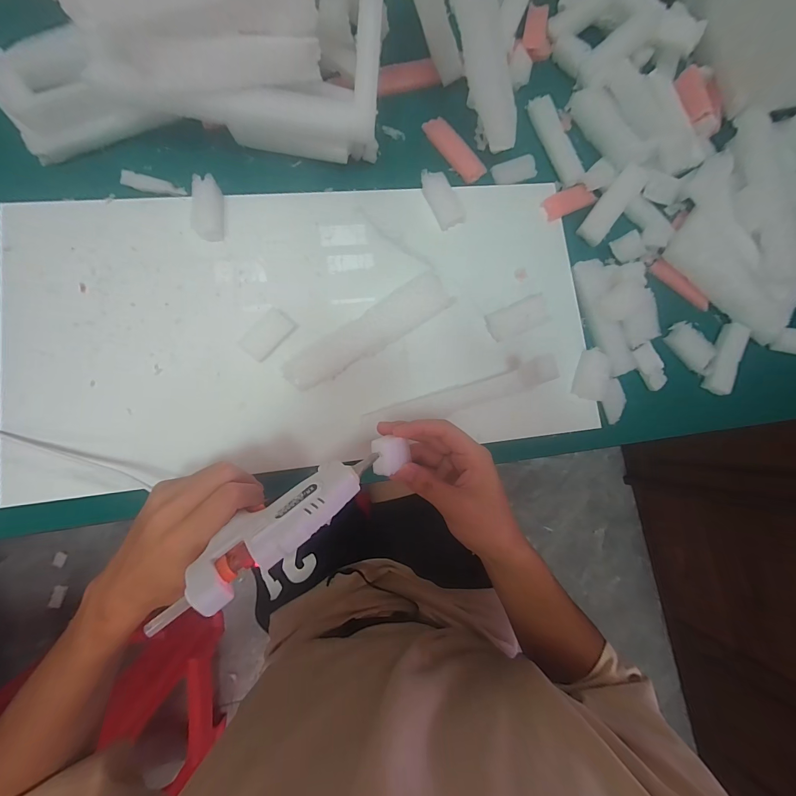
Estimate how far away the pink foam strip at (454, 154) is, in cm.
42.1
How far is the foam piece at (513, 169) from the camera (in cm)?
42.7
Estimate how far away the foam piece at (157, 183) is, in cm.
37.2
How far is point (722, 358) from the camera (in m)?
0.409
